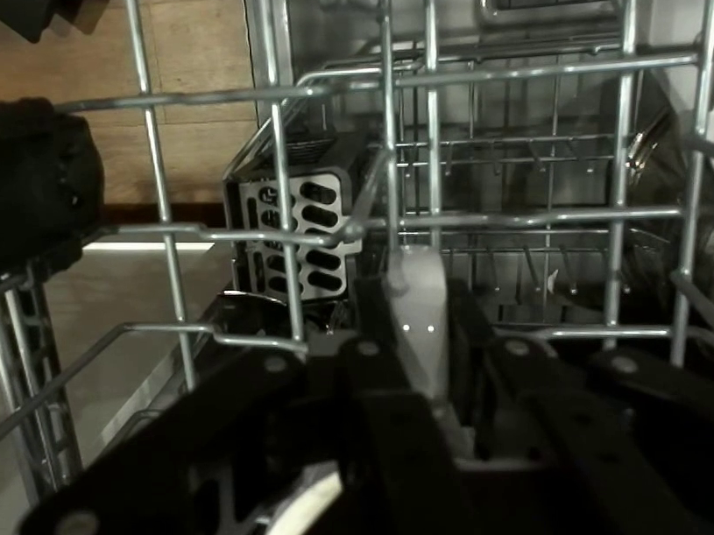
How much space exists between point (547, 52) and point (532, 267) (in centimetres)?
18.3

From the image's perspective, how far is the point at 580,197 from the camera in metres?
0.619

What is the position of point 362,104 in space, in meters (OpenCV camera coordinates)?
(0.004, -0.160, 0.631)

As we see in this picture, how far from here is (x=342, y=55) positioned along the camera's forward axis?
24.75 inches

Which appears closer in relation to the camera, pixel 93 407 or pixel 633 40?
pixel 633 40

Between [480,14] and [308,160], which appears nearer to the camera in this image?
[308,160]

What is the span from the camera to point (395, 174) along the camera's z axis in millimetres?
220

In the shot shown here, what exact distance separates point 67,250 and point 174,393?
26.5 centimetres

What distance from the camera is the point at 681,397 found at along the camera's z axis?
4.62 inches

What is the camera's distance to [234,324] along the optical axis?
0.427 metres

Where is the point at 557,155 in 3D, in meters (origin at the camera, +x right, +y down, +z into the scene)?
(0.179, -0.101, 0.599)

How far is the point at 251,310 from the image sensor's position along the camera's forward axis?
1.448 feet

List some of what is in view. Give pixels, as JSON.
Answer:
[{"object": "cutlery basket", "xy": [305, 235]}]

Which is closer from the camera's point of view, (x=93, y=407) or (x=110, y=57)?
(x=93, y=407)

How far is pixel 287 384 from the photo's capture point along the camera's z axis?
0.385 feet

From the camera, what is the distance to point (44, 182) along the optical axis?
8.03 inches

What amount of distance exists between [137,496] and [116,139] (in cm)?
88.1

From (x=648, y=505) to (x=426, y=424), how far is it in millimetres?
31
